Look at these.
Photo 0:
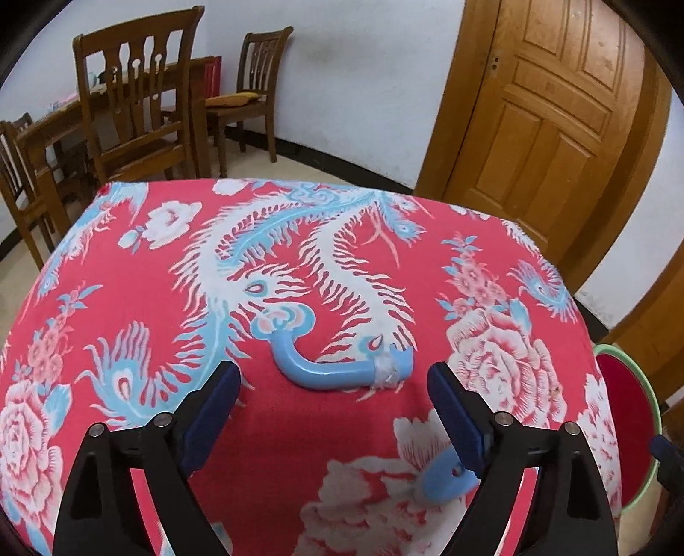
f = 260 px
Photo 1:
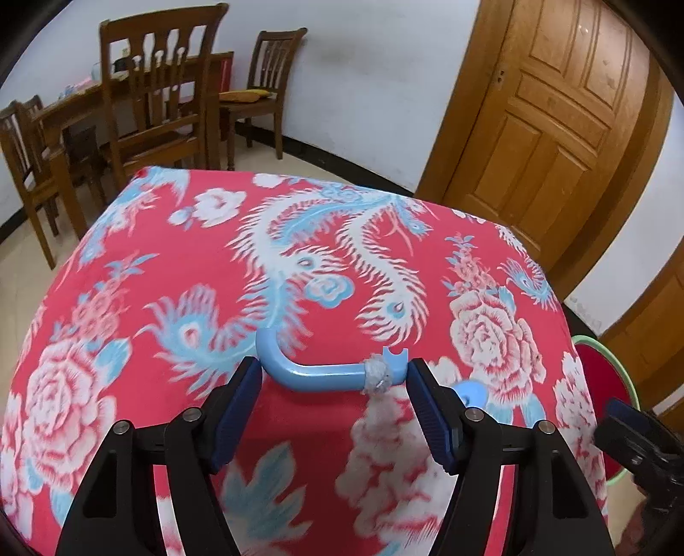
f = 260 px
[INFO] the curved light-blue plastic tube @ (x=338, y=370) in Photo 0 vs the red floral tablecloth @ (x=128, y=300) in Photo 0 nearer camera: the curved light-blue plastic tube
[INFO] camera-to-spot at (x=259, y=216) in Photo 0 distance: 220 millimeters
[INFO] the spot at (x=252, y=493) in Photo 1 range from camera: 104 millimeters
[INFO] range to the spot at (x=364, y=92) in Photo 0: 1040 millimeters
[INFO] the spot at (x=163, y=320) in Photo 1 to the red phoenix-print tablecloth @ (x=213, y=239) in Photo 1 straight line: 91 millimeters
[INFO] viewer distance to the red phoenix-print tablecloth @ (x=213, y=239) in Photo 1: 217 millimeters
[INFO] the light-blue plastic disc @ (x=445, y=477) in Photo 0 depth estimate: 102 millimeters
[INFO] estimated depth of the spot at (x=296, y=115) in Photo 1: 1425 millimeters
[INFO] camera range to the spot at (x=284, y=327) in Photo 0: 153 millimeters
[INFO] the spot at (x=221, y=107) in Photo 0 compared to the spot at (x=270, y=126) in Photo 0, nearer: the spot at (x=221, y=107) in Photo 0
